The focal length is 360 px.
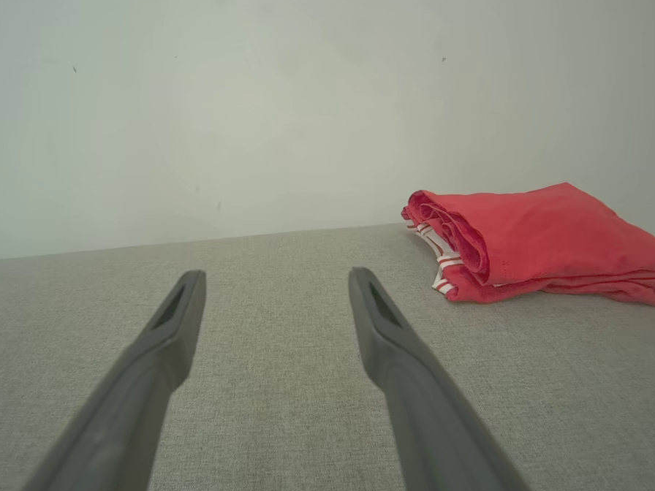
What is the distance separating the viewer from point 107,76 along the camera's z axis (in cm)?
54.7

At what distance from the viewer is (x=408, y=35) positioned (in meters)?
0.574

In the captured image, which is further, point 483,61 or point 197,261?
point 483,61

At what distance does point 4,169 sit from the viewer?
1.893 ft

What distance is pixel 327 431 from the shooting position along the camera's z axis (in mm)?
208

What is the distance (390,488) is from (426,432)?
150mm

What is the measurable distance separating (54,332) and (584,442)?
39.5cm

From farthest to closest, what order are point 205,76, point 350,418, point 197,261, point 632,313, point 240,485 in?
point 205,76 → point 197,261 → point 632,313 → point 350,418 → point 240,485

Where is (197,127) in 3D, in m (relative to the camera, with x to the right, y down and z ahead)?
(-0.215, -0.196, 0.589)

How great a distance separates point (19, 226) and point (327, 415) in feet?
2.350

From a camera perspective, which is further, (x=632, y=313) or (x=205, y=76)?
(x=205, y=76)

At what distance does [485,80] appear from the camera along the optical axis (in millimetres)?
609

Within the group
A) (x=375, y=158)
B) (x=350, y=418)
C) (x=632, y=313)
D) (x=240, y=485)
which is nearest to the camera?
(x=240, y=485)

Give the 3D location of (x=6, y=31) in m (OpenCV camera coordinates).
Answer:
(-0.491, -0.333, 0.507)

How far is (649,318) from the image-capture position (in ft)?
1.009

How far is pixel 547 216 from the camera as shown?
345 mm

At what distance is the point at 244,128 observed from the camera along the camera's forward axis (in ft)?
1.965

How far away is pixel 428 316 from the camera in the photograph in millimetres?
302

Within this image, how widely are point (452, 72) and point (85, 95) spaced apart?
1.923 feet

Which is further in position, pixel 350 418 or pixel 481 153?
pixel 481 153

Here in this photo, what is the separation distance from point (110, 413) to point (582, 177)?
80.8cm

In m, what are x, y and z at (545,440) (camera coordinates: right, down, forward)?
(0.124, 0.111, 0.206)

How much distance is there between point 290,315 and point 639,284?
302 millimetres
